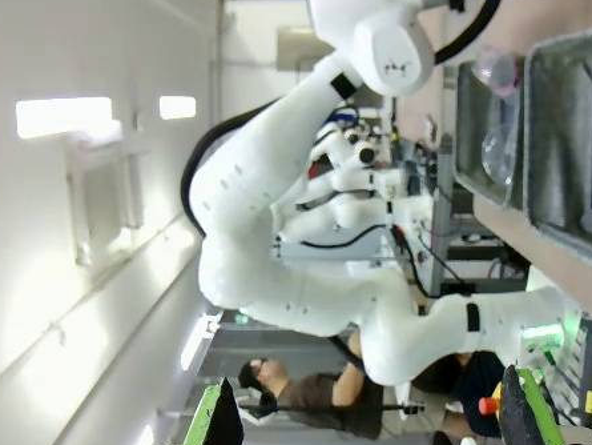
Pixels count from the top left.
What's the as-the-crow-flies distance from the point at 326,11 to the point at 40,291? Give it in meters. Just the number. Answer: 2.23
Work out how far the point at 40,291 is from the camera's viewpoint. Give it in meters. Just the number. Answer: 2.23
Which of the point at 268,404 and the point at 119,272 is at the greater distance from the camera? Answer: point at 119,272
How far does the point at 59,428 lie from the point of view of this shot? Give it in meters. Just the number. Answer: 2.24
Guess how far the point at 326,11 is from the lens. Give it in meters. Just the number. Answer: 0.52
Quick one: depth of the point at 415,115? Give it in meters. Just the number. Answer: 1.99
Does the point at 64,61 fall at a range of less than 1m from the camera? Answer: no
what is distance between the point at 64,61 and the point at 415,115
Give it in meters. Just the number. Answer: 1.90
